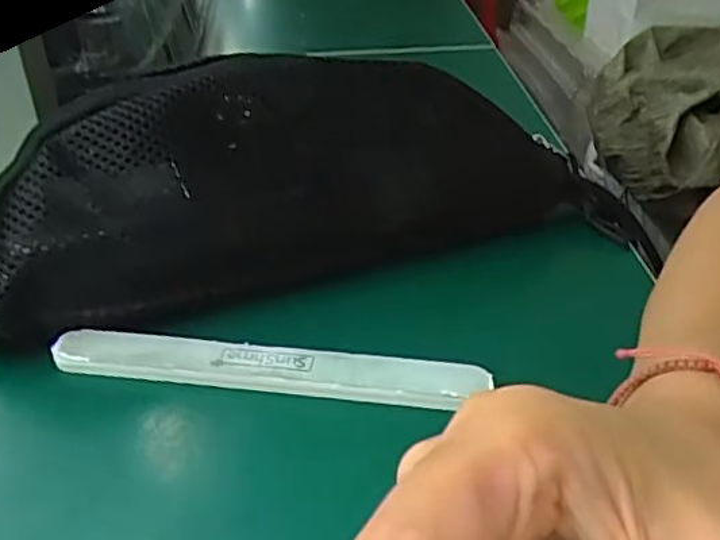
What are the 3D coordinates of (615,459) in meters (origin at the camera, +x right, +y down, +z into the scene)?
(0.049, 0.036, 0.144)

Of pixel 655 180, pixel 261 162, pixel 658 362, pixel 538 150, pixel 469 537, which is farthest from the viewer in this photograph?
pixel 655 180

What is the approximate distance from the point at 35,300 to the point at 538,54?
1.66 meters

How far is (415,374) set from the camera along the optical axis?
29.0cm

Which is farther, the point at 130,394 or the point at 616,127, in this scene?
the point at 616,127

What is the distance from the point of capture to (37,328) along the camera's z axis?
30.6 cm

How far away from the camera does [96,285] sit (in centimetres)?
31.0

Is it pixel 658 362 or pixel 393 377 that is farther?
pixel 393 377

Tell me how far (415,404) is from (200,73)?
0.545 ft

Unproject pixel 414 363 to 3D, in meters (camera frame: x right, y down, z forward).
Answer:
(0.021, 0.037, 0.294)

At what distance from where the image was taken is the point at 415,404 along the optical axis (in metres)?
0.29

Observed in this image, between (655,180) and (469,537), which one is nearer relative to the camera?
(469,537)

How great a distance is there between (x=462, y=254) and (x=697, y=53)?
1109 mm

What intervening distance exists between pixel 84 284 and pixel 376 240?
0.424 feet

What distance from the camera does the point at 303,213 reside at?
335 mm

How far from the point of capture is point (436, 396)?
0.28 meters

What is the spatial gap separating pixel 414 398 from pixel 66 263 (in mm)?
147

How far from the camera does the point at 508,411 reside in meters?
0.14

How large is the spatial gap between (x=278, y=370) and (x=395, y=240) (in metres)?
0.10

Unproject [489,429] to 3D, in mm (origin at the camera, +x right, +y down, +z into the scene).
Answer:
(24, 29, 137)

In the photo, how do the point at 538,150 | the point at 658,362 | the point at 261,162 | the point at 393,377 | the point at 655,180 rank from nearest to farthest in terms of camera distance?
the point at 658,362, the point at 393,377, the point at 261,162, the point at 538,150, the point at 655,180

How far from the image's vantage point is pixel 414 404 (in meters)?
0.29

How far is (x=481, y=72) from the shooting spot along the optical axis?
2.189ft
